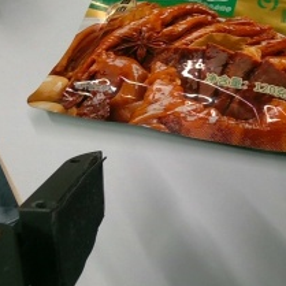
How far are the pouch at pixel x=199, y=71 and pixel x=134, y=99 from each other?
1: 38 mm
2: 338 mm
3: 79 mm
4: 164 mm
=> 1
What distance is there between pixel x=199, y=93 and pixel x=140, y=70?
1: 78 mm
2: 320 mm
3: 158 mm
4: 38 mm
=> 4
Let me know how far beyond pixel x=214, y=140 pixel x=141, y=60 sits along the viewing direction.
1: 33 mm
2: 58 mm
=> 1
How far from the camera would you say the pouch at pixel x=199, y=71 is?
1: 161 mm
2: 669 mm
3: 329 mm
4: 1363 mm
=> 1
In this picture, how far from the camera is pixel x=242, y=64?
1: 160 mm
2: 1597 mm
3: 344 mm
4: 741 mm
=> 1
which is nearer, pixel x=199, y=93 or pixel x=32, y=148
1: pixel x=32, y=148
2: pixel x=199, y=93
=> 2
